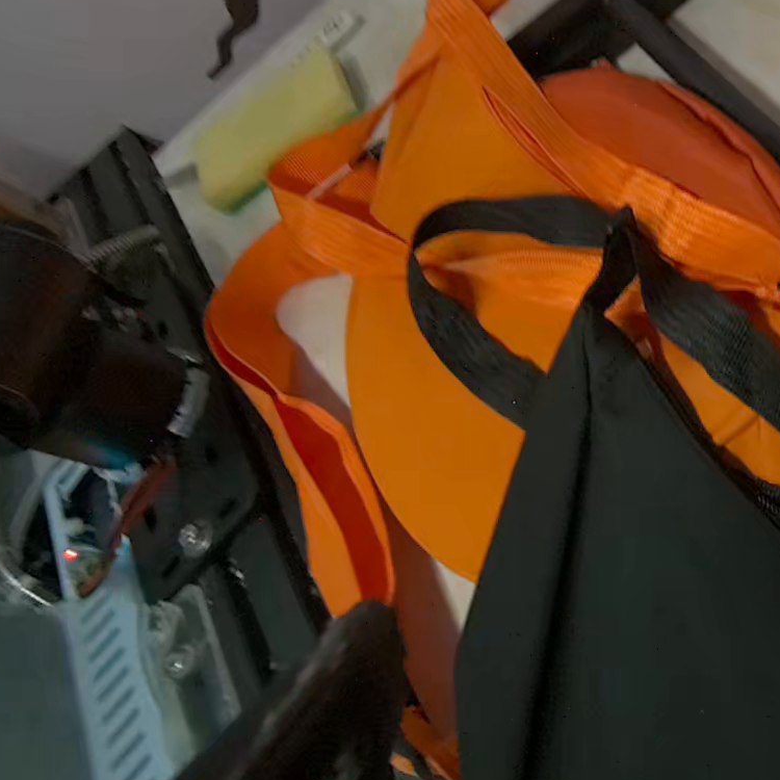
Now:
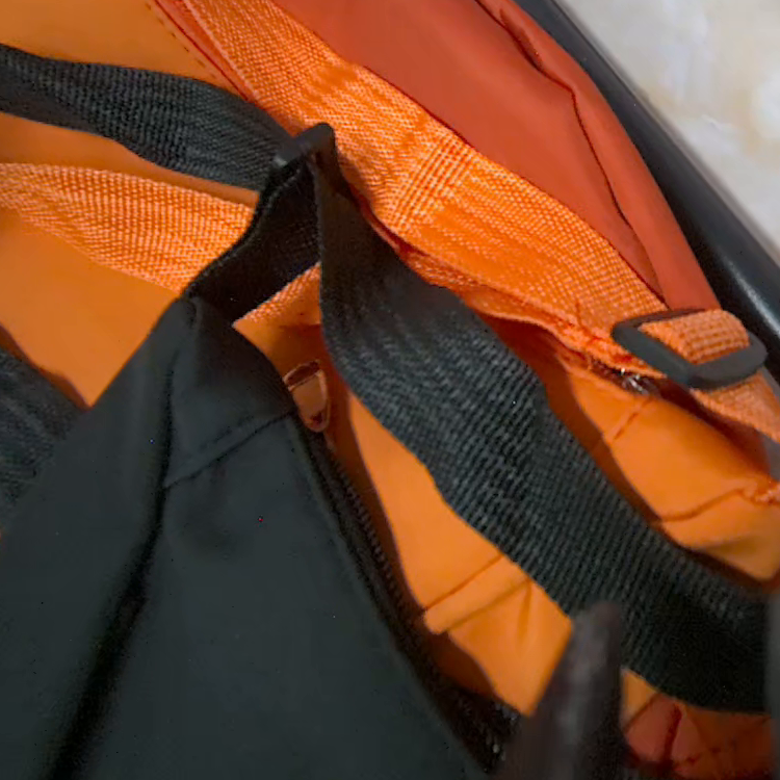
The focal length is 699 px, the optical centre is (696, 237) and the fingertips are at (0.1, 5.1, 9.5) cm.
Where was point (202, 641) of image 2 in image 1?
[619, 462]
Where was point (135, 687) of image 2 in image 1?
[597, 484]
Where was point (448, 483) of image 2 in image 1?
[714, 372]
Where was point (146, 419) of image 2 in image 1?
[577, 362]
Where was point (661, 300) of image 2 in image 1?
out of view
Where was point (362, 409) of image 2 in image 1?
[669, 343]
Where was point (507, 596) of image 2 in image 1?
[748, 424]
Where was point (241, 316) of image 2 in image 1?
[606, 310]
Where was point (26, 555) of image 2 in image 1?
[537, 436]
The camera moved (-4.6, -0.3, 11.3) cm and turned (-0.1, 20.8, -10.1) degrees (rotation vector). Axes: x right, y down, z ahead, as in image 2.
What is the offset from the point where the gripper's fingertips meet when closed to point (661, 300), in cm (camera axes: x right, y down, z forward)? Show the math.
In image 1: out of view, so can't triangulate
Estimated depth ≈ 14.7 cm
Right of the camera = (x - centre x) × depth / focal length = (661 - 696) × 14.7 / 699 = -0.7 cm
Down from the camera = (y - centre y) × depth / focal length = (300 - 237) × 14.7 / 699 = 1.3 cm
Offset = (right, down, depth) - fingertips = (-0.7, 1.3, 14.7) - (0.1, 5.1, 9.5) = (-0.8, -3.8, 5.2) cm
Between the fingers? no
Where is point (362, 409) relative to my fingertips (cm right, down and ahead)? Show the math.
In image 1: (669, 343)
Lens distortion: small
With the camera's turn undone = (669, 343) rotated by (0.1, -20.8, 10.1) degrees = (380, 320)
Shift in y = 320 - 409 = -89 px
Pixels from centre = 320 - 237 = 83 px
Depth = (focal length × move down - pixels from centre × move ahead) / shift = (699 × (-0.3) - 83 × 11.3) / (-89) = (-209.7 - 937.9) / (-89) = -1147.6 / (-89) = 12.9 cm
Right of the camera ≈ -6.2 cm
Down from the camera ≈ 3.0 cm
Offset = (right, down, depth) - fingertips = (-6.2, 3.0, 12.9) - (0.1, 5.1, 9.5) = (-6.3, -2.1, 3.4) cm
Between the fingers? no
